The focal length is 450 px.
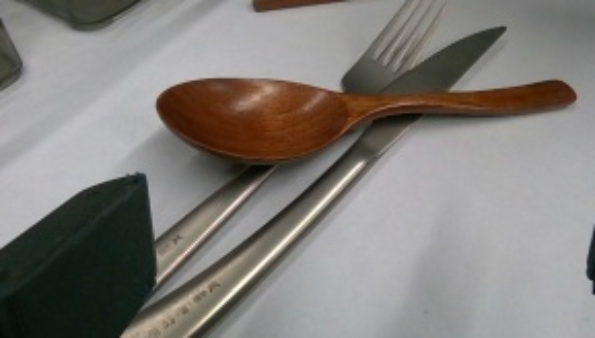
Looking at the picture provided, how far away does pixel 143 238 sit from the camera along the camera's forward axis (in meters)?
0.080

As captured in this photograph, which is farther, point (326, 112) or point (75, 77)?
point (75, 77)

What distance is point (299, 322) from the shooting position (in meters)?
0.131

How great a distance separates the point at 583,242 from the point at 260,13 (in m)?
0.177

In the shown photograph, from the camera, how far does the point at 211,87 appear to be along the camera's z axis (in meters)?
0.156

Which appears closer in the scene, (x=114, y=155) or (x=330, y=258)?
(x=330, y=258)

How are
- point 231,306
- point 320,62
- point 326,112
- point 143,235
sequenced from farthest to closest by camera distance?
point 320,62, point 326,112, point 231,306, point 143,235

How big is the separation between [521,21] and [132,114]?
212 mm

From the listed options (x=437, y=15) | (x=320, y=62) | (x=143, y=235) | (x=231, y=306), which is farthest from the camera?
(x=437, y=15)

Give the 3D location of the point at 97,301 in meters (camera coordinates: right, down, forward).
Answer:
(-0.030, 0.020, 0.069)

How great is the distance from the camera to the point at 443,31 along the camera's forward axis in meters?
0.230

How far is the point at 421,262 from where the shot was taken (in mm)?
145

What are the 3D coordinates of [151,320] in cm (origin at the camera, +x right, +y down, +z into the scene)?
(-4.0, 4.2, 12.6)

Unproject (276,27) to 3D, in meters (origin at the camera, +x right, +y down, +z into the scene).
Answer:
(-0.010, -0.070, 0.220)

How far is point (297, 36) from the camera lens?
0.218 meters

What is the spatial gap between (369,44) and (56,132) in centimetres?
14.2

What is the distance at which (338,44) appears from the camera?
0.709 ft

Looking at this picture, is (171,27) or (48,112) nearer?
(48,112)

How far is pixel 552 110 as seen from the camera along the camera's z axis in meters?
0.197

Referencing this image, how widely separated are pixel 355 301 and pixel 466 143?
86 millimetres

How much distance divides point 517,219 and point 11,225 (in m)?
0.170

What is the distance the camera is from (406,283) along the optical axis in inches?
5.52

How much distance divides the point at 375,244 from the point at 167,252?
0.066 metres
